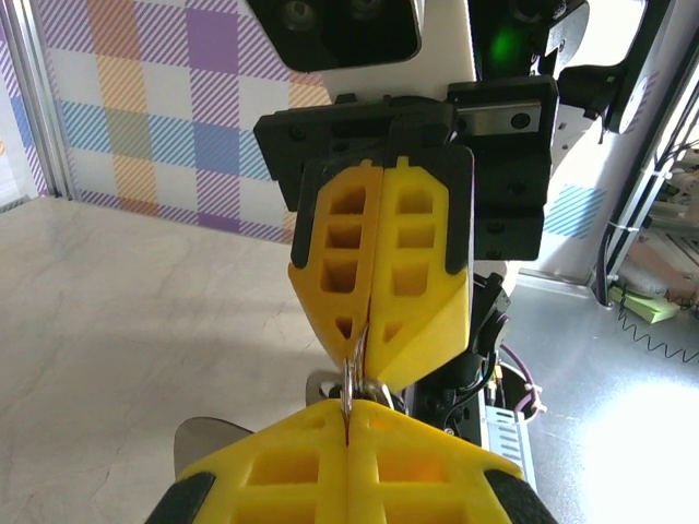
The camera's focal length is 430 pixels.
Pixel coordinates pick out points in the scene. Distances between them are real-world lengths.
Going straight from the point at (214, 309) to the point at (37, 473) covers 257 mm.
Going straight from the point at (214, 180) to the point at (450, 193) covers 752 mm.
Going straight from the point at (287, 501) to the point at (25, 243) covers 771 mm.
The z-distance from the camera to the point at (214, 309) is 571 mm.
The z-distance from the camera to the point at (287, 501) is 59 mm.
Relative to the camera, the point at (214, 180) is deeper than the point at (25, 243) by 150 mm.
In camera coordinates, the point at (450, 193) has a depth of 118 mm.
The point at (37, 473) lies at roughly 359 mm from the camera.
